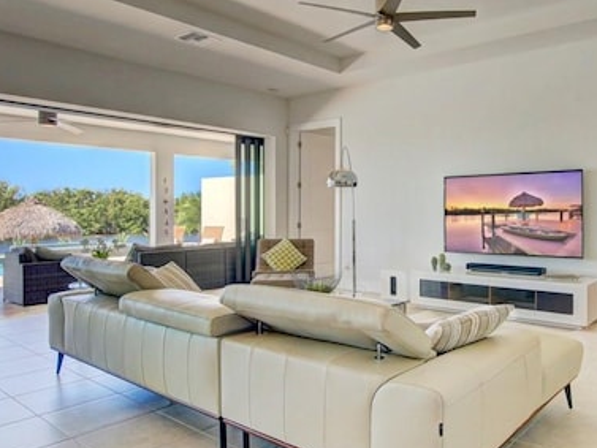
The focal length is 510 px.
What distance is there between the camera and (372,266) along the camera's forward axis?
687cm

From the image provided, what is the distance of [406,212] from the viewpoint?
21.2 feet

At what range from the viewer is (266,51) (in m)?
5.48

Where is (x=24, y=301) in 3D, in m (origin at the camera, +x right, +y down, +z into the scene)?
(-3.21, 0.92, 6.73)

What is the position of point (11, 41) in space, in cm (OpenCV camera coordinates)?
(-264, -172, 523)

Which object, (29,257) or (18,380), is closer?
(18,380)

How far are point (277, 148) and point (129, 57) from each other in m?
2.56

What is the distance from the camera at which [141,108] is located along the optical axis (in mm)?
6228

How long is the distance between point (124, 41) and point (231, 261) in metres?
3.43

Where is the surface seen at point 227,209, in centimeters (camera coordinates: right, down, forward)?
(-159, -34, 1231)

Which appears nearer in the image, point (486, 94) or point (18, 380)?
point (18, 380)

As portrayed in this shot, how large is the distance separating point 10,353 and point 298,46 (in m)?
4.01

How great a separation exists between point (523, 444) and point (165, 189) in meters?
9.12

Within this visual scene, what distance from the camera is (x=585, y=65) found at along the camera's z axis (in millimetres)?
4780

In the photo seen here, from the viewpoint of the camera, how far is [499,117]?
5468 millimetres

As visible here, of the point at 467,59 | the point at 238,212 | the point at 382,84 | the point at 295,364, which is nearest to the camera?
the point at 295,364

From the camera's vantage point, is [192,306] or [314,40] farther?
[314,40]

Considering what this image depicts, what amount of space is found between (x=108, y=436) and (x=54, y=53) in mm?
4117

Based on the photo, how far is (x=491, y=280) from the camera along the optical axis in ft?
16.9

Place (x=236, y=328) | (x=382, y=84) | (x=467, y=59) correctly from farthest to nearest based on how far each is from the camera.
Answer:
(x=382, y=84), (x=467, y=59), (x=236, y=328)

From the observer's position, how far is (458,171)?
230 inches

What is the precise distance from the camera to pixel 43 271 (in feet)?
22.4

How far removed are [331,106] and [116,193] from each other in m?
7.53
